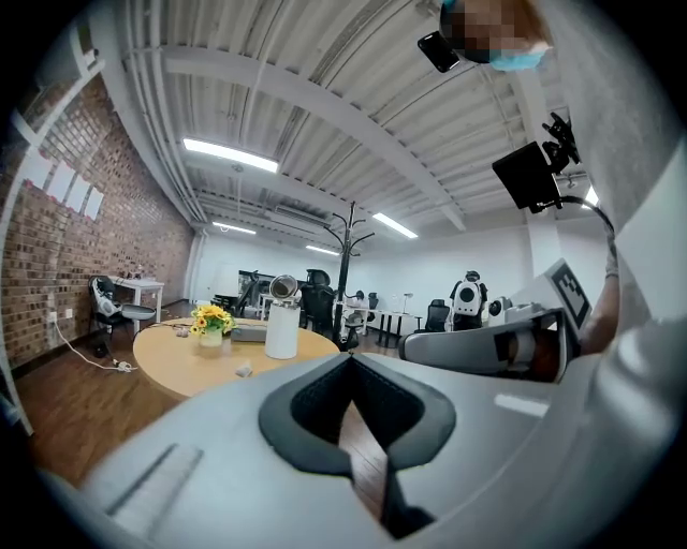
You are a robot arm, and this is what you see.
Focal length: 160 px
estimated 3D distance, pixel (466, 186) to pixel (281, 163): 10 ft
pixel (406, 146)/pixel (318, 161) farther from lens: pixel (318, 161)
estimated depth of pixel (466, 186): 7 ft
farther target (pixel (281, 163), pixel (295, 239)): pixel (295, 239)
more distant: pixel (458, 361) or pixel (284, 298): pixel (284, 298)
